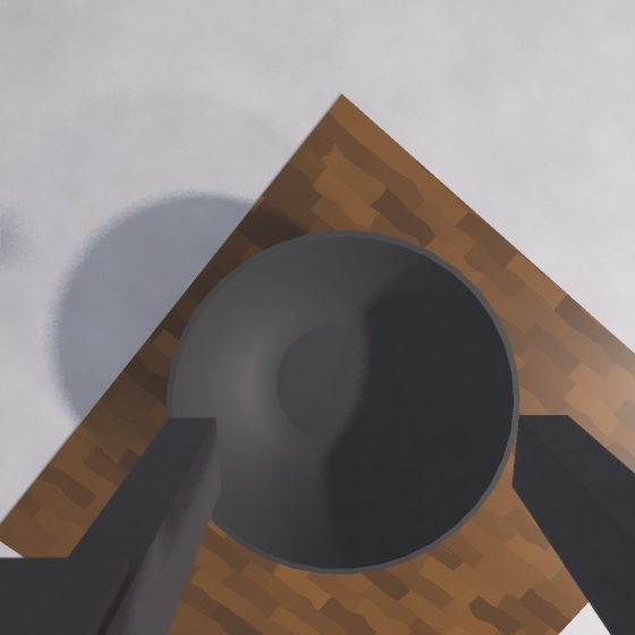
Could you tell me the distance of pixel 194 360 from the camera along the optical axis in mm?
221

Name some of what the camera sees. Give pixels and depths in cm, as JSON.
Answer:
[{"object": "bowl", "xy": [348, 399], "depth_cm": 26.3}]

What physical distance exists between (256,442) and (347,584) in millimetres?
114

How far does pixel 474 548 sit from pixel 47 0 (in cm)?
39.8

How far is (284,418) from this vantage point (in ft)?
0.863

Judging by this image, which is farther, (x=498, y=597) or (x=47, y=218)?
(x=498, y=597)

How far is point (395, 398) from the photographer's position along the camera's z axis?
0.868 ft

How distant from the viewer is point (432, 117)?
0.823ft

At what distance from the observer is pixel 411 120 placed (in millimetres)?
251

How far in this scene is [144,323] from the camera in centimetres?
25.8

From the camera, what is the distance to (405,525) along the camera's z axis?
0.237 m

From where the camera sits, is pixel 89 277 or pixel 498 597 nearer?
pixel 89 277

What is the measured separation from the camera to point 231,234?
0.831ft

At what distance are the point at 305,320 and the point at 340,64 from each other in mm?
142

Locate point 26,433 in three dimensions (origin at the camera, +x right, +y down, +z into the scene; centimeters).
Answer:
(-17.1, 6.8, 26.3)

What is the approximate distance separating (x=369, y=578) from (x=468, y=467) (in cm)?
10.8

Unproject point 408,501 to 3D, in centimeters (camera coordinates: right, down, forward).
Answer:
(5.0, 10.1, 24.6)

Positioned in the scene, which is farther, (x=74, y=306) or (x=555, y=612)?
(x=555, y=612)
